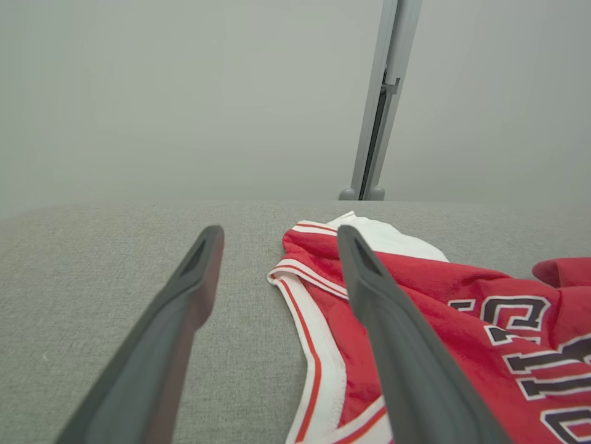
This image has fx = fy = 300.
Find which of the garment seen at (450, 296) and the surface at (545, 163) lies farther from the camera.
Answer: surface at (545, 163)
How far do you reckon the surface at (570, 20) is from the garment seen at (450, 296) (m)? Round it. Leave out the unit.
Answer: 0.81
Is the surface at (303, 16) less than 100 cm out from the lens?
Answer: yep
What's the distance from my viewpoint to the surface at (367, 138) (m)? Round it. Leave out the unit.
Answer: 0.71
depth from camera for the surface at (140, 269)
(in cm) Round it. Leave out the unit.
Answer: 27
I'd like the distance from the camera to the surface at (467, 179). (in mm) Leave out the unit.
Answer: 811
